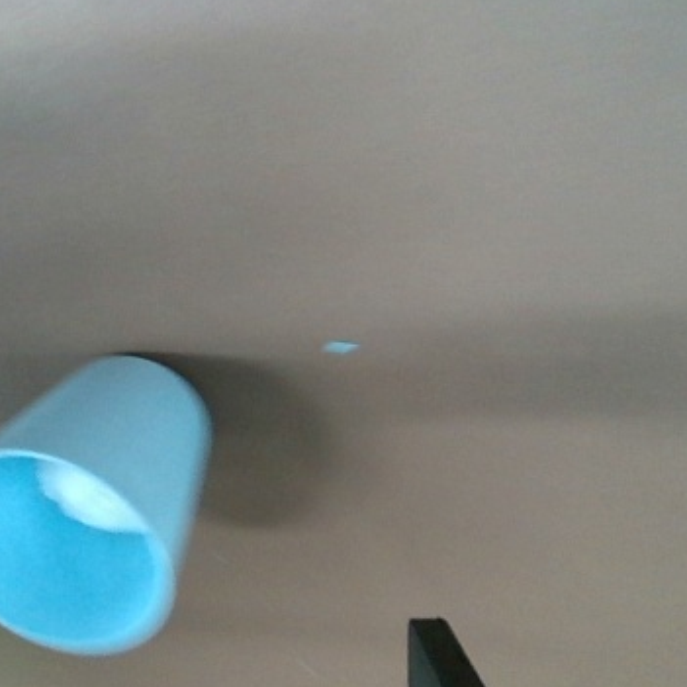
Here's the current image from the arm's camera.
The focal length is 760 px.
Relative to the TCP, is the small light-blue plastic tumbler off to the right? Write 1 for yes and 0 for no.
0
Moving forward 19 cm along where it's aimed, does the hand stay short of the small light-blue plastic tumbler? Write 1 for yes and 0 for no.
0
